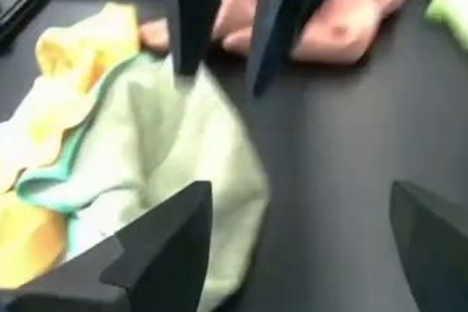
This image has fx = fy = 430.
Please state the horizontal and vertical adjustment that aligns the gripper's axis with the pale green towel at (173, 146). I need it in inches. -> 3.0 in to the left; 2.8 in down.
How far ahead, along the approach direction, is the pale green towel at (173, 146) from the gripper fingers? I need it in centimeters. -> 19.7 cm.
